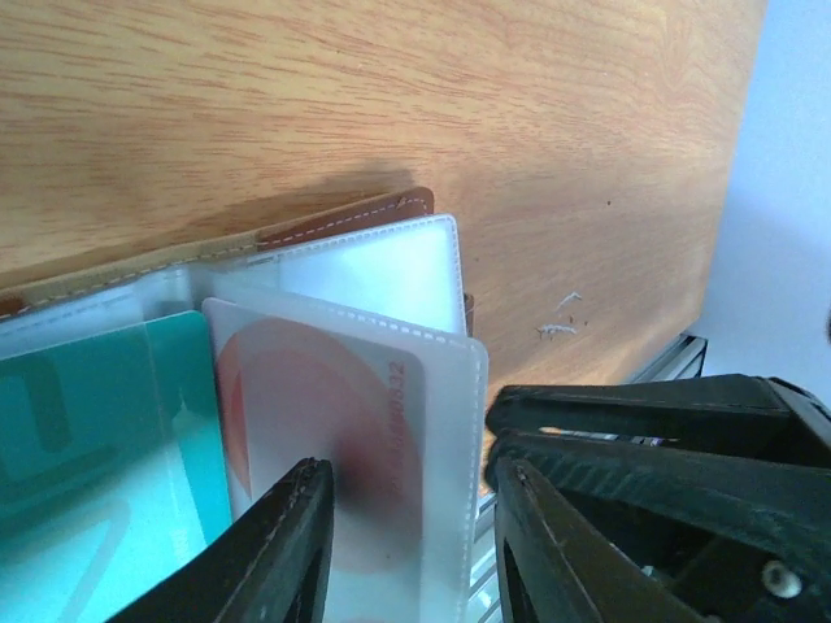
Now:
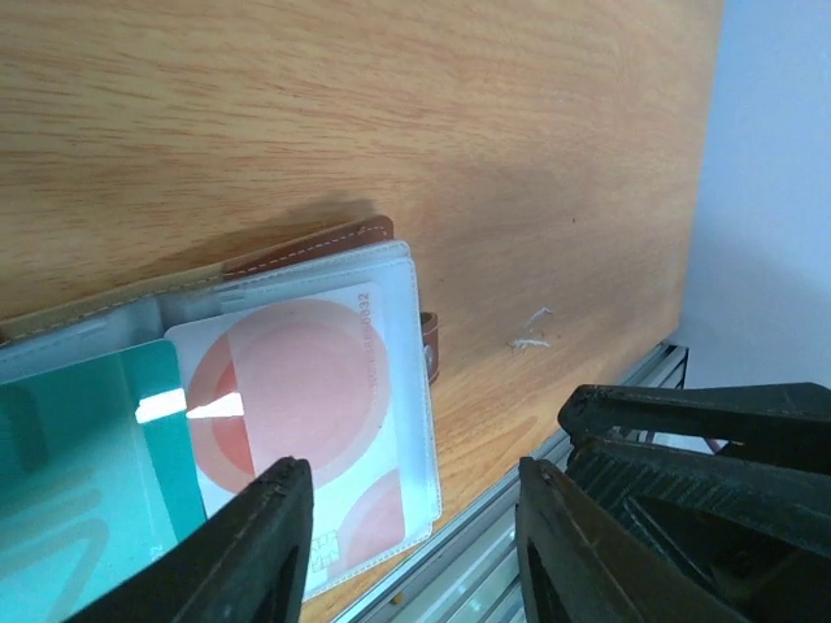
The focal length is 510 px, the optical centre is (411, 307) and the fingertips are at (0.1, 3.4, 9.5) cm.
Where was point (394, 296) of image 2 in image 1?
[435, 274]
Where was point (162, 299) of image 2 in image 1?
[193, 267]
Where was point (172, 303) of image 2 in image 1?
[203, 272]
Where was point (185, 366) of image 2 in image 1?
[215, 342]
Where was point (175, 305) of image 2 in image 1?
[207, 275]
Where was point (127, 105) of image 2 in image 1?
[160, 51]
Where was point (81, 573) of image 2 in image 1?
[102, 556]
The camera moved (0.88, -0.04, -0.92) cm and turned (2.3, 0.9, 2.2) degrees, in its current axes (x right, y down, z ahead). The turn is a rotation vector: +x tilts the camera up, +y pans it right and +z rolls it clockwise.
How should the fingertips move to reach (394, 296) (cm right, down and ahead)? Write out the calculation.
Match in image 1: (435, 274)
Lens distortion: small
With the camera's turn undone = (435, 274) rotated by (-2.3, -0.9, -2.2) degrees = (426, 294)
Shift in x = 426 - 394 = 32 px
Pixels from centre = 426 - 411 = 15 px
Depth = (focal length * move right - pixels from centre * move ahead) / shift = (510 * 0.88 - 15 * (-0.92)) / 32 = (448.8 - (-13.8)) / 32 = 462.6 / 32 = 14.5 cm
Right of the camera = (x - centre x) * depth / focal length = (394 - 411) * 14.5 / 510 = -0.5 cm
Down from the camera = (y - centre y) * depth / focal length = (296 - 307) * 14.5 / 510 = -0.3 cm
From the fingertips = (right, down, depth) - fingertips = (-0.5, -0.3, 14.5) - (0.1, 3.4, 9.5) = (-0.6, -3.7, 5.0) cm
Would closing now pinch that exact spot? no
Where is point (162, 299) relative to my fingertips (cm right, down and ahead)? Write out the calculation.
Match in image 1: (193, 267)
Lens distortion: small
With the camera's turn undone = (193, 267) rotated by (-2.3, -0.9, -2.2) degrees = (183, 296)
Shift in x = 183 - 162 = 21 px
Pixels from centre = 183 - 411 = -228 px
Depth = (focal length * move right - pixels from centre * move ahead) / shift = (510 * 0.88 - (-228) * (-0.92)) / 21 = (448.8 - 209.76) / 21 = 239.04 / 21 = 11.4 cm
Right of the camera = (x - centre x) * depth / focal length = (162 - 411) * 11.4 / 510 = -5.6 cm
Down from the camera = (y - centre y) * depth / focal length = (299 - 307) * 11.4 / 510 = -0.2 cm
From the fingertips = (right, down, depth) - fingertips = (-5.6, -0.2, 11.4) - (0.1, 3.4, 9.5) = (-5.7, -3.6, 1.9) cm
Would closing now pinch that exact spot? no
